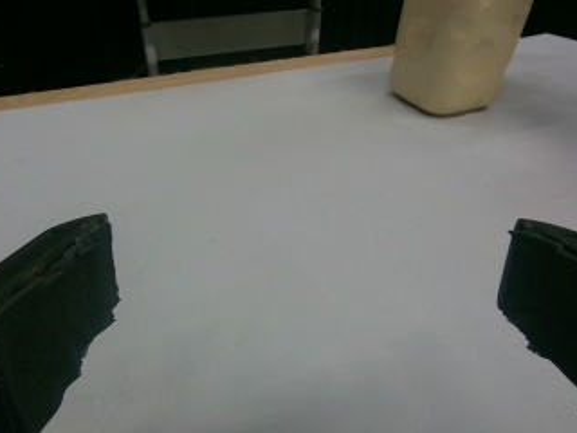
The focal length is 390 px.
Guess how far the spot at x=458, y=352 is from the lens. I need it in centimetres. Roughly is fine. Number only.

18

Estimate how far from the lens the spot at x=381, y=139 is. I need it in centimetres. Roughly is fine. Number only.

33

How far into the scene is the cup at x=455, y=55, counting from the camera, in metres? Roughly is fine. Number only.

0.33

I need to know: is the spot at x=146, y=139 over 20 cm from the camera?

Yes.

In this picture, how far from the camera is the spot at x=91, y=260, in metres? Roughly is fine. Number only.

0.08

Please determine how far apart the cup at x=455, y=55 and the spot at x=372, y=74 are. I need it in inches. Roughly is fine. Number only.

5

